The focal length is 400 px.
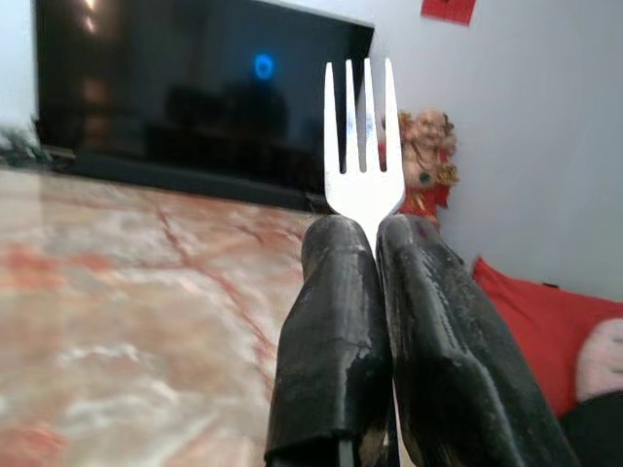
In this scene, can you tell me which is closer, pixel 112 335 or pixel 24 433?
pixel 24 433

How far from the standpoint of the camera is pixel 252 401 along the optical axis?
0.326 metres

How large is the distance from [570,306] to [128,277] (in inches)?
35.98

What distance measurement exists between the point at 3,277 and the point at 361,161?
47.3cm

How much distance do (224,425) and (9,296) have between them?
0.277 metres

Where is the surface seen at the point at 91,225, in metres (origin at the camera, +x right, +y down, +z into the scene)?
(-0.339, -0.007, 0.602)

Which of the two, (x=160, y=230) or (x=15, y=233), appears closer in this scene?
(x=15, y=233)

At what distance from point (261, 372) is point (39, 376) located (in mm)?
179

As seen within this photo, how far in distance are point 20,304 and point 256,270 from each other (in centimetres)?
27.3

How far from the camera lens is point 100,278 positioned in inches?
18.22

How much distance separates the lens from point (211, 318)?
0.428 metres

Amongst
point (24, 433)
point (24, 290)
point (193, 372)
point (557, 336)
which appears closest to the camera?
point (24, 433)

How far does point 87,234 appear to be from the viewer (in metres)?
0.569

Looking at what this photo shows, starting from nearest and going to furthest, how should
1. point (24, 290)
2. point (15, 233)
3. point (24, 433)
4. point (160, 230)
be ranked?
point (24, 433) < point (24, 290) < point (15, 233) < point (160, 230)

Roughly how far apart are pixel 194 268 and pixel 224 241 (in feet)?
0.360

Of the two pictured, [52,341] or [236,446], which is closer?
[236,446]

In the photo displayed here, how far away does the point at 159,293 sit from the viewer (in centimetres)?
45.4

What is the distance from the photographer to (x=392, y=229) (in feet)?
0.281

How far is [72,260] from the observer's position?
492mm

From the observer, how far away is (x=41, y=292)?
0.415 meters

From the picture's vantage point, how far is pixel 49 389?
0.979 feet

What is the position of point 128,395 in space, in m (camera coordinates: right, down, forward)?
(-0.144, 0.132, 0.308)

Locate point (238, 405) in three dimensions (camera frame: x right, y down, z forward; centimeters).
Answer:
(-5.9, 14.4, 31.9)
